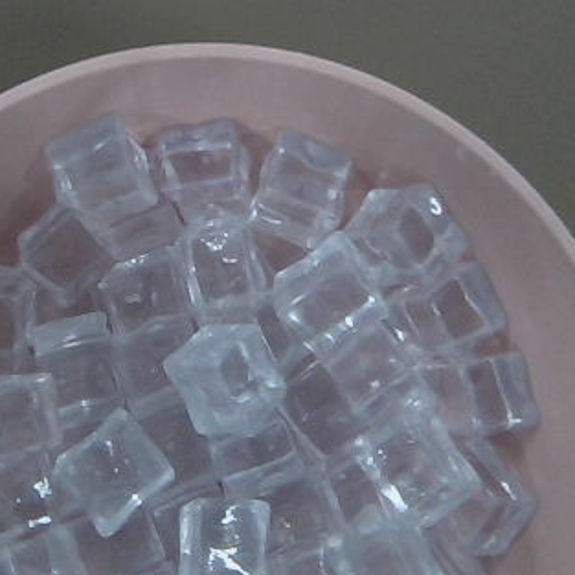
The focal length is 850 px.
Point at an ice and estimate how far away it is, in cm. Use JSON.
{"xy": [228, 381], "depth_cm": 22.6}
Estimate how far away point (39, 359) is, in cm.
23.2
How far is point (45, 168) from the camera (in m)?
0.230
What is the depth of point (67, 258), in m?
0.240
